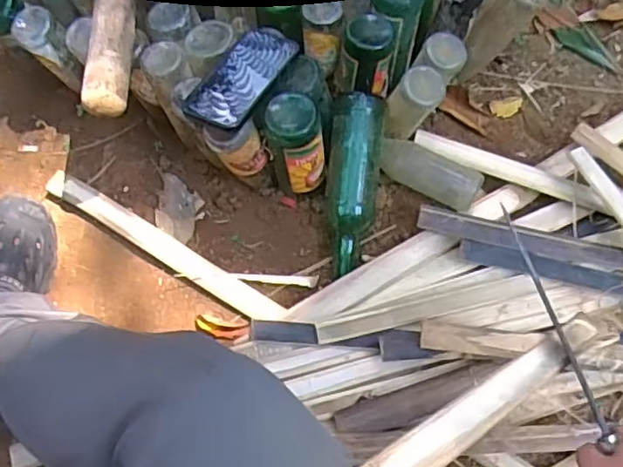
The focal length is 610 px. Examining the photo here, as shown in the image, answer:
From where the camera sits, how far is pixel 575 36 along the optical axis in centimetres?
107.7

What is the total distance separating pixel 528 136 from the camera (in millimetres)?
967

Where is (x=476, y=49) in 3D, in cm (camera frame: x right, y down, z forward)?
(25.3, -28.3, 93.0)

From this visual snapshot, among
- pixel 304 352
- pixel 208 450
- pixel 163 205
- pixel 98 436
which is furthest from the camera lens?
pixel 163 205

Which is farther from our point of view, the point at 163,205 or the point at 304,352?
the point at 163,205

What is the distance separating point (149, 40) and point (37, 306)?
367mm

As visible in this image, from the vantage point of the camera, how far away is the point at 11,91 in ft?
3.225

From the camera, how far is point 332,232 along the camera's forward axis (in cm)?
85.3

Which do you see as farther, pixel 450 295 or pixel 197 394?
pixel 450 295

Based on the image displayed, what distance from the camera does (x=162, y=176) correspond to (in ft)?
2.949

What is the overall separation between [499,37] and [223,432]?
76.0 centimetres

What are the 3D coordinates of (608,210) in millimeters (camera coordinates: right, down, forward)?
(407, -32, 831)

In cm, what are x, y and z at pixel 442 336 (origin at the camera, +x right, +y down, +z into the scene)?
(16.4, 12.9, 75.6)

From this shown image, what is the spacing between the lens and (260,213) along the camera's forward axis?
34.80 inches

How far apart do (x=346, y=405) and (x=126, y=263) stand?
1.227ft

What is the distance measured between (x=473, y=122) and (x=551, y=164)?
0.439 ft

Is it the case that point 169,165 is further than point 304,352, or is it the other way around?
point 169,165

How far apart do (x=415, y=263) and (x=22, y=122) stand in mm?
648

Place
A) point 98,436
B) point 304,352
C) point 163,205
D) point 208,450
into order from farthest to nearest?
point 163,205
point 304,352
point 98,436
point 208,450

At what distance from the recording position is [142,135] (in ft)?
2.977

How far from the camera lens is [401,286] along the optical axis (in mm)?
822

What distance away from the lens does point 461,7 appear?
87.7 cm

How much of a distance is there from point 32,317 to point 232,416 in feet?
1.286
